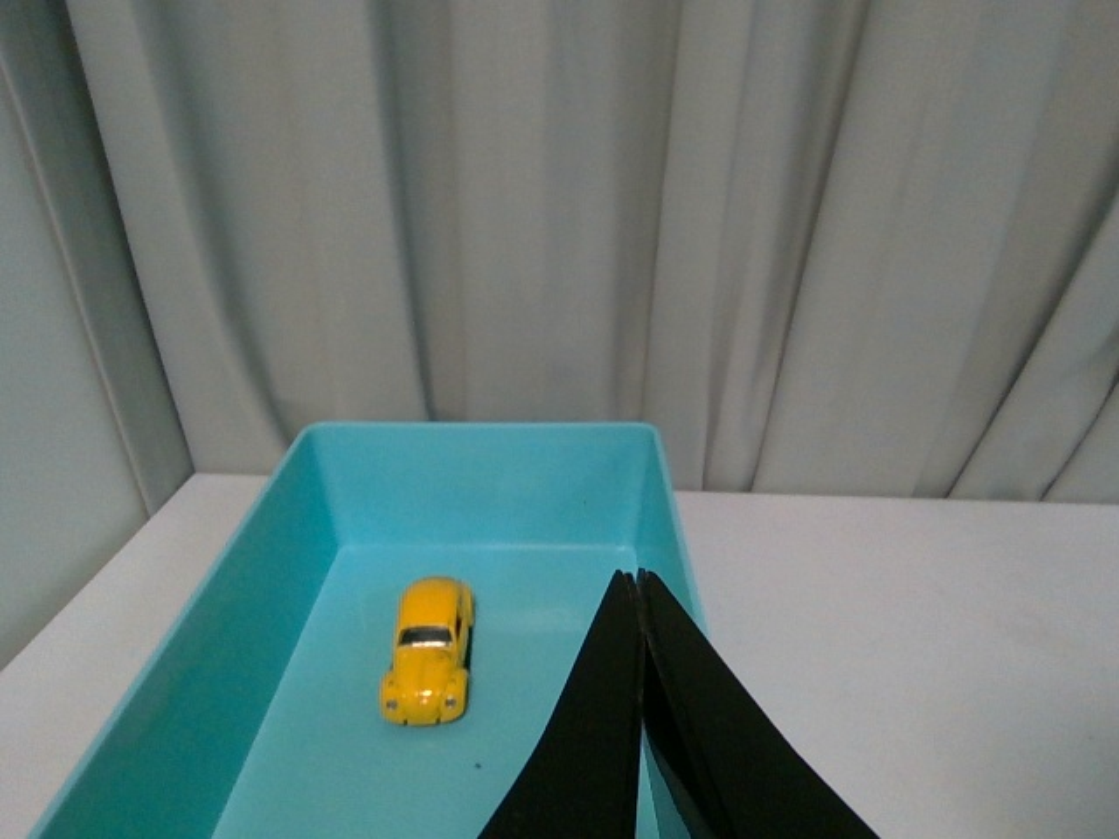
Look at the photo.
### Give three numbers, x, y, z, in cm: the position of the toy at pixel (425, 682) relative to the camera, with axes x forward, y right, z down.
(37.6, -7.2, 13.7)

